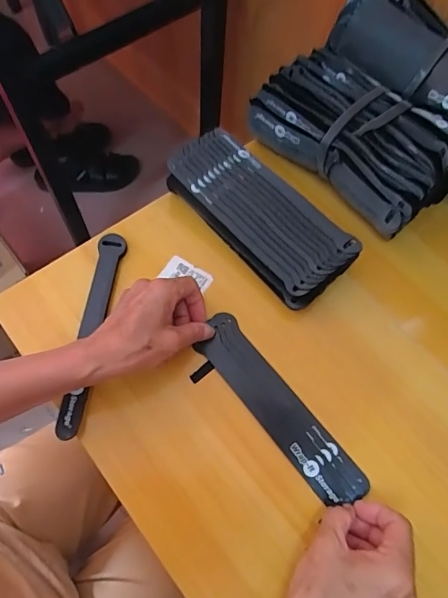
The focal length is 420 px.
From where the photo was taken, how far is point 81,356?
312 mm

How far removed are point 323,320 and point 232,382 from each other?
0.362 ft

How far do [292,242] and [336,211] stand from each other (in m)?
0.098

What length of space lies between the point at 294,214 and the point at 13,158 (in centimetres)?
103.8

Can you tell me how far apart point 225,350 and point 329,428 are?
11.7 centimetres

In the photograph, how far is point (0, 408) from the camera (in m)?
0.303

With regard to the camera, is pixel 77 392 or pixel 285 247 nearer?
pixel 77 392

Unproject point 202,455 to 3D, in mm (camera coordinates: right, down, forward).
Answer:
(-19, 140, 373)

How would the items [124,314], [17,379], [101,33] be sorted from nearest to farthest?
[17,379], [124,314], [101,33]

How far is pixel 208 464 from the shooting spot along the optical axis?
1.213 feet

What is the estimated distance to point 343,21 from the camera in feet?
1.585

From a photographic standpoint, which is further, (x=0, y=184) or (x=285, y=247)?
(x=0, y=184)

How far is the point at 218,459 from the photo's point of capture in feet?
1.220

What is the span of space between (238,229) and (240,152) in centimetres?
8.7

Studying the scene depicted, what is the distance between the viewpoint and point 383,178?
40.2cm

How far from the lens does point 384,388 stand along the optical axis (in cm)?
39.4

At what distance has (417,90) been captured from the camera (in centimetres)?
46.0

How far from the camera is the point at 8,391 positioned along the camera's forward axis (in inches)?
11.77

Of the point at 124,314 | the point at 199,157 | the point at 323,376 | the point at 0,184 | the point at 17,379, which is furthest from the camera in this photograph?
the point at 0,184

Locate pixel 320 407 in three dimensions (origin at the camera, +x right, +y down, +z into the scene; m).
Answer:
(0.089, 0.099, 0.383)

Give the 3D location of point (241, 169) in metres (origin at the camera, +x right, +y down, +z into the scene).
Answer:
(0.018, -0.135, 0.437)

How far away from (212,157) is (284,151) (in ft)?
0.278

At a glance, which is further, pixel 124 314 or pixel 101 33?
pixel 101 33
